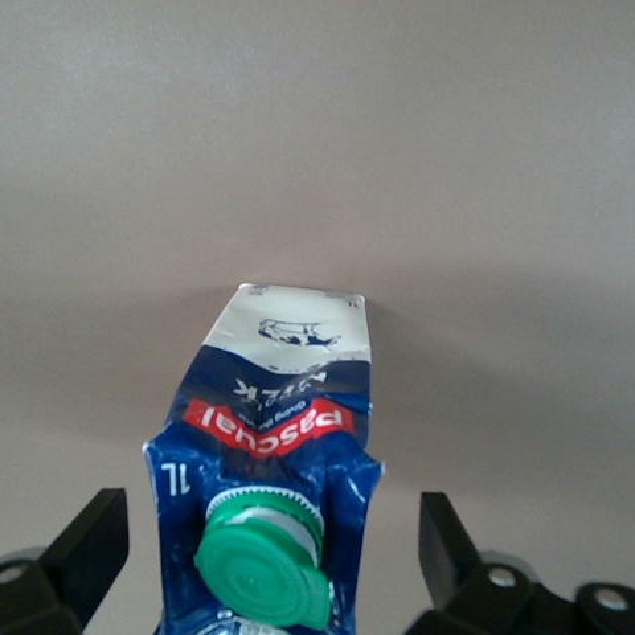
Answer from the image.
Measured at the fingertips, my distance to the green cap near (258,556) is 1.7 in.
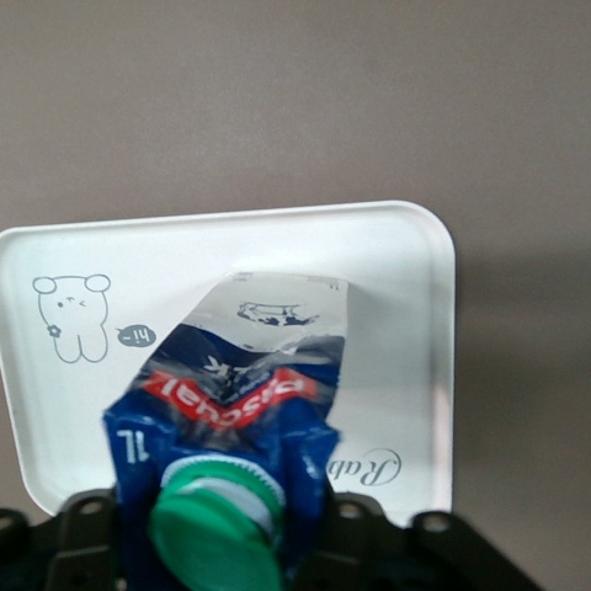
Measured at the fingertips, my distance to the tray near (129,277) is 7.6 in.
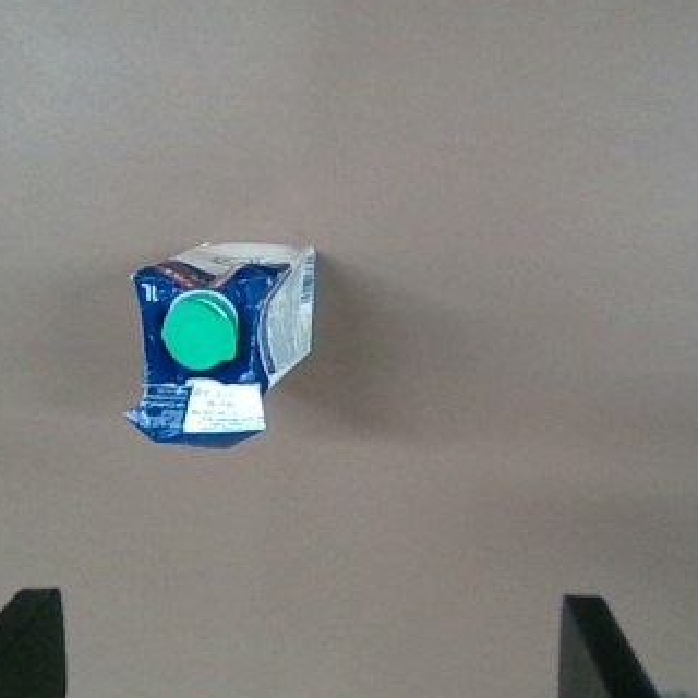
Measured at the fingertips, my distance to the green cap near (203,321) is 8.5 in.
